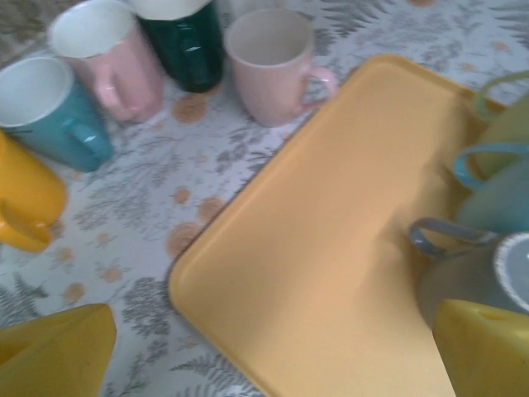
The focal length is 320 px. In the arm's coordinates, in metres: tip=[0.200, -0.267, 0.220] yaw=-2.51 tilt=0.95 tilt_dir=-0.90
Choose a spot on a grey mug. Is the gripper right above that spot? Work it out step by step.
Grey mug: pixel (470, 273)
Going straight down, the gripper lands at: (288, 352)
Error right in the image ≈ 0.121 m
Error up in the image ≈ 0.040 m
Image right, in the arm's axes = (cos(yaw), sin(yaw)) = (cos(-2.51), sin(-2.51)) = (-0.807, -0.590)
Image up, in the arm's axes = (-sin(yaw), cos(yaw)) = (0.590, -0.807)
Move = error right × image right + error up × image up = 0.121 × (-0.807, -0.590) + 0.040 × (0.590, -0.807) = (-0.074, -0.104) m
Goal = tip + move = (0.200, -0.267) + (-0.074, -0.104) = (0.126, -0.371) m
Length of the move = √((-0.074)² + (-0.104)²) = 0.128 m
Lined up (within 0.02 m)? 0.128 ≥ 0.02, so no
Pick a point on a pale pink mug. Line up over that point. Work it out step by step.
Pale pink mug: pixel (273, 66)
Going straight down, the gripper lands at: (288, 352)
Error right in the image ≈ -0.002 m
Error up in the image ≈ 0.219 m
Image right, in the arm's axes = (cos(yaw), sin(yaw)) = (cos(-2.51), sin(-2.51)) = (-0.807, -0.590)
Image up, in the arm's axes = (-sin(yaw), cos(yaw)) = (0.590, -0.807)
Move = error right × image right + error up × image up = -0.002 × (-0.807, -0.590) + 0.219 × (0.590, -0.807) = (0.131, -0.176) m
Goal = tip + move = (0.200, -0.267) + (0.131, -0.176) = (0.331, -0.443) m
Length of the move = √(0.131² + (-0.176)²) = 0.219 m
Lined up already (within 0.02 m)? 0.219 ≥ 0.02, so no
